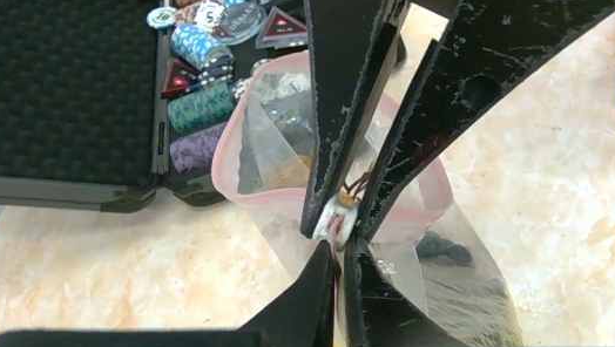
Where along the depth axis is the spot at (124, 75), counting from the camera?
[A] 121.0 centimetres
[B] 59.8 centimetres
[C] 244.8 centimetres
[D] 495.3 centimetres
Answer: B
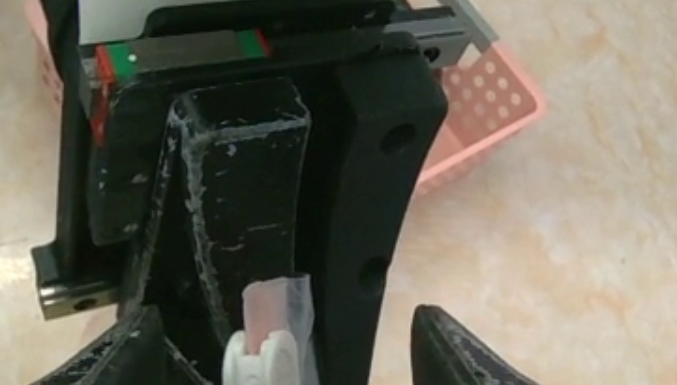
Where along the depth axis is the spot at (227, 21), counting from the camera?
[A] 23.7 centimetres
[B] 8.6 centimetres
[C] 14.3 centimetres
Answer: C
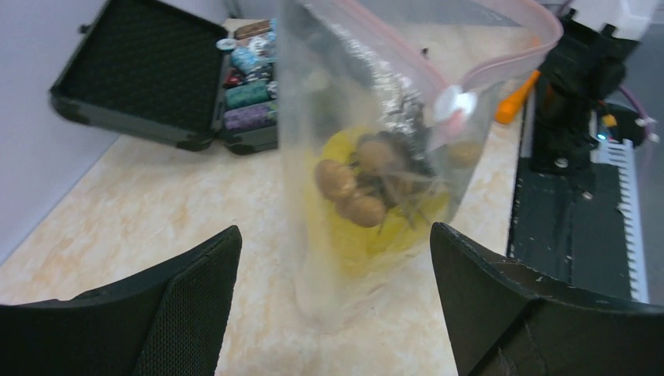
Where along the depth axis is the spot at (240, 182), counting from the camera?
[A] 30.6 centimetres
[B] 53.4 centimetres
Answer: B
